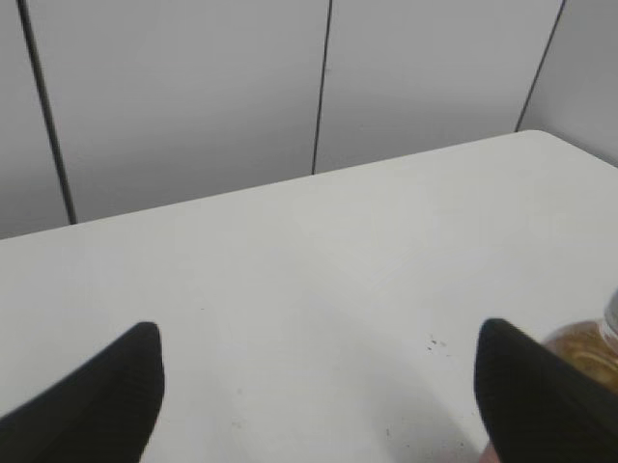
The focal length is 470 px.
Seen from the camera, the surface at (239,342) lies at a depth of 41.0 cm.
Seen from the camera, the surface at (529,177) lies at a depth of 67.5 cm.
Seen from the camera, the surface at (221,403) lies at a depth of 36.3 cm.
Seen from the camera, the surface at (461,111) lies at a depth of 81.2 cm.
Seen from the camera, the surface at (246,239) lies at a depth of 52.2 cm.
